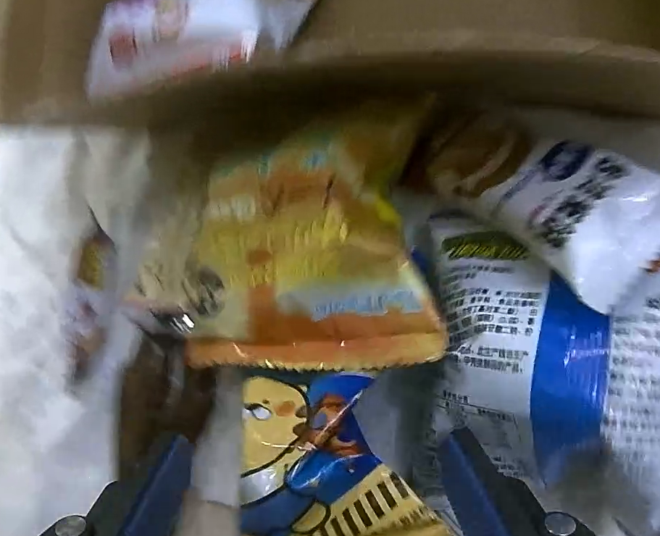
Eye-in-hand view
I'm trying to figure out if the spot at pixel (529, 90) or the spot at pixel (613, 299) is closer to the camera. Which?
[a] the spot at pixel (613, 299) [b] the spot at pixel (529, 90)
[a] the spot at pixel (613, 299)
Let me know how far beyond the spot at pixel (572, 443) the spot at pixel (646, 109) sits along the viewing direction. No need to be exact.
3 cm
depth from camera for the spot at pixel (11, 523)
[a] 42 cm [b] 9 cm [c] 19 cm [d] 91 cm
[c] 19 cm
